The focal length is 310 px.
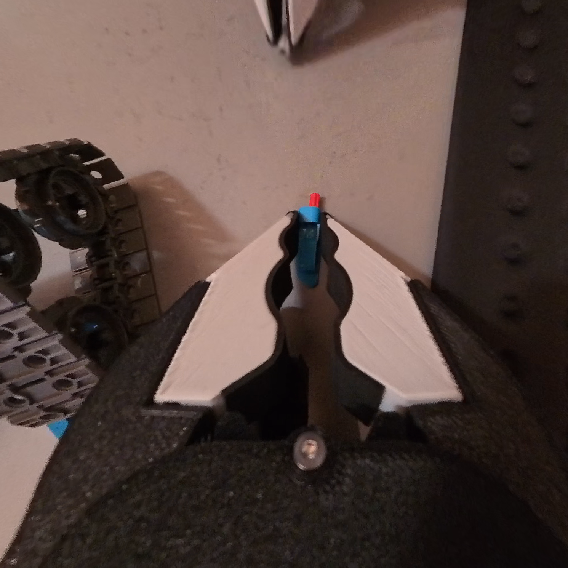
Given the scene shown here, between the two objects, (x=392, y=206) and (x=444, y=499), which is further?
(x=392, y=206)

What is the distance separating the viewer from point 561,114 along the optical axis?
0.390 feet

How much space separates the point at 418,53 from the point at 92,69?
195mm

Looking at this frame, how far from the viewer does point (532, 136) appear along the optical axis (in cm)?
12.0

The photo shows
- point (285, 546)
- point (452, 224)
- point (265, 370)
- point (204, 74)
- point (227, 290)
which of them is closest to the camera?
point (285, 546)

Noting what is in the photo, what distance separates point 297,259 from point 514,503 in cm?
11.1

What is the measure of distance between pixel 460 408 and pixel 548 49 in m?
0.176

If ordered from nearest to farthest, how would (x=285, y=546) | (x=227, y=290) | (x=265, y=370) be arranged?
(x=285, y=546) < (x=265, y=370) < (x=227, y=290)

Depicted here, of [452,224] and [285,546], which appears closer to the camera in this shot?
[285,546]

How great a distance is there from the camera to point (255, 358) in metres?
0.075

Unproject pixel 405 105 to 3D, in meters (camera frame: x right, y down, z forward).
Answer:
(0.066, -0.097, 0.152)

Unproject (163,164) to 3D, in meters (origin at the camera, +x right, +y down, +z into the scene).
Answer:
(-0.065, -0.066, 0.169)

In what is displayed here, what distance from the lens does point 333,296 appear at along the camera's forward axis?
0.114 metres

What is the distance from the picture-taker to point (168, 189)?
16.7cm

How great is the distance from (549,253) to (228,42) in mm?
204

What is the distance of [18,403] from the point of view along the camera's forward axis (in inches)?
4.49

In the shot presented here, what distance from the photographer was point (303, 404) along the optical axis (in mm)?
140

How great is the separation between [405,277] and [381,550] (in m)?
0.068

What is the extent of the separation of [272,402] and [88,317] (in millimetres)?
97

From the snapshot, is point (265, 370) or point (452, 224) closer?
point (265, 370)

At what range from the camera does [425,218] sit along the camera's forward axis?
14.2 centimetres

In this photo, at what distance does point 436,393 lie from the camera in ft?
0.211

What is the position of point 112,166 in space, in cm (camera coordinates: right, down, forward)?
(-8.3, -5.9, 15.6)
